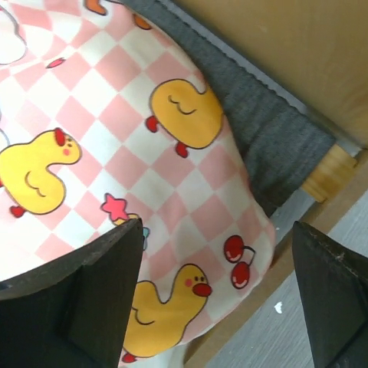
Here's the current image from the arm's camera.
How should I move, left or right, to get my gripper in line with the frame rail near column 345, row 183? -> right
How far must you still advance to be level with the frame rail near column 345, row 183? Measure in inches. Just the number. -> 0.9
